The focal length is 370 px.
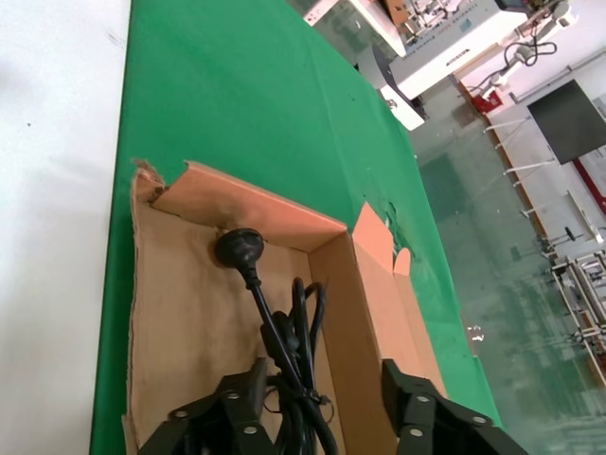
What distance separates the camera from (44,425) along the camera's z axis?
17.0 centimetres

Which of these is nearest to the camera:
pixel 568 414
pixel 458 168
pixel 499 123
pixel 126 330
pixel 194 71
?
pixel 126 330

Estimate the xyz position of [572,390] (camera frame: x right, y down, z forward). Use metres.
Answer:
(3.175, 1.900, 4.355)

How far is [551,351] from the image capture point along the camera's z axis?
14.672 ft

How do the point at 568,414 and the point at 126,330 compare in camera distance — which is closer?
the point at 126,330

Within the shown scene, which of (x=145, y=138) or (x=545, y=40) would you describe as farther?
(x=545, y=40)

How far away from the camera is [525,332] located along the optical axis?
13.452ft

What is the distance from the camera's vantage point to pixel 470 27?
7.997 feet

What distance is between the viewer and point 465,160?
5.387 m

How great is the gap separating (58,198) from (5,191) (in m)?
0.025

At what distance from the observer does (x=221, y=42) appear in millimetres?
424

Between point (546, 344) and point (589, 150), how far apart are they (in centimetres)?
348.4

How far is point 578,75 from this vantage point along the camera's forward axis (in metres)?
6.402

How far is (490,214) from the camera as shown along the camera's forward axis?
5.056 meters

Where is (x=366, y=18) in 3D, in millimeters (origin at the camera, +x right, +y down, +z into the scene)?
(185, -633, 1103)

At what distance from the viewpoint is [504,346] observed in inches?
133.41

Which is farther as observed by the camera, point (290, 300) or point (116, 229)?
point (290, 300)

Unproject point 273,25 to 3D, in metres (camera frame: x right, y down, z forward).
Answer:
(-0.048, -0.308, 0.554)

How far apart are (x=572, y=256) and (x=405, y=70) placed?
492.9cm

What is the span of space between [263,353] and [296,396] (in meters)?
0.068

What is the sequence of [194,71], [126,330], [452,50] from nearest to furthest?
[126,330] < [194,71] < [452,50]

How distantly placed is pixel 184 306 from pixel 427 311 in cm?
39.3

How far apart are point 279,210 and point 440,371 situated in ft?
1.132
